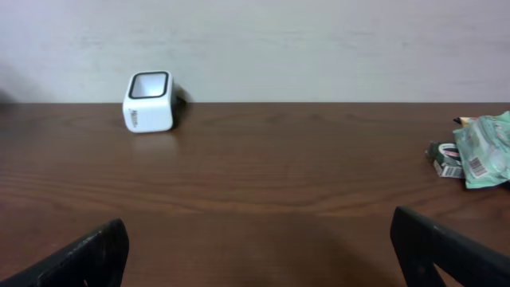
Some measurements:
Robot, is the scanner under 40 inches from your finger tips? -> Yes
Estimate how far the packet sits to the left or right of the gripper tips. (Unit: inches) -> About 11.8 inches right.
